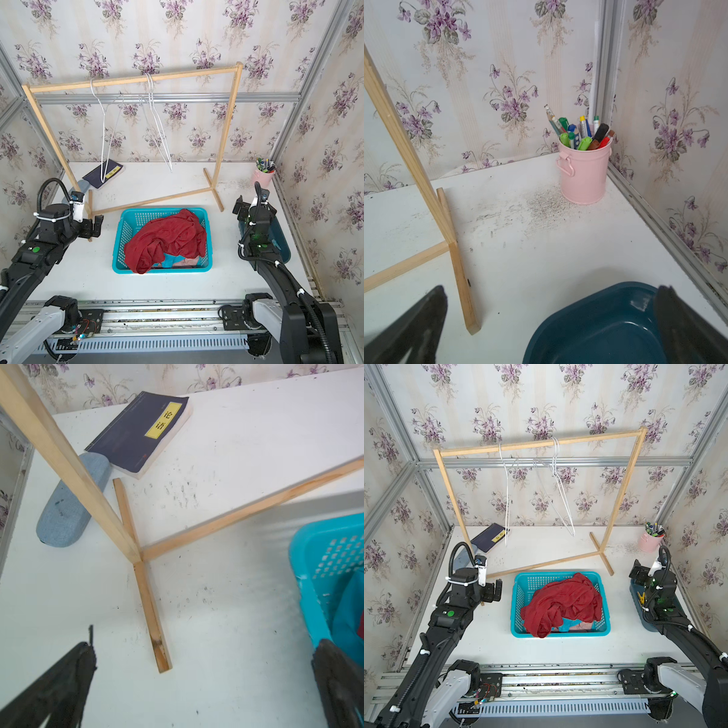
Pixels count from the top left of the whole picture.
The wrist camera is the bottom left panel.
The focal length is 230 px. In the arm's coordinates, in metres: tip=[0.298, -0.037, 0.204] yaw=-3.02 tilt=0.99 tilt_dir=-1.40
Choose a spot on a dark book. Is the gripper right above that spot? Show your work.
Dark book: at (140, 431)
Spot straight below the gripper: (217, 659)
Offset right in the picture ≈ -0.133 m
Offset up in the picture ≈ 0.354 m
Picture right, in the arm's axes = (cos(yaw), sin(yaw)) = (cos(-3.02), sin(-3.02)) = (-0.993, -0.121)
Picture up, in the arm's axes = (-sin(yaw), cos(yaw)) = (0.121, -0.993)
Move = offset right * picture right + offset up * picture up = -0.133 * (-0.993, -0.121) + 0.354 * (0.121, -0.993) = (0.175, -0.335) m
New position = tip + move = (0.298, -0.037) + (0.175, -0.335) = (0.473, -0.372) m
Distance to move = sqrt(0.175^2 + (-0.335)^2) = 0.378 m
Lined up (within 0.02 m)? 0.378 >= 0.02, so no
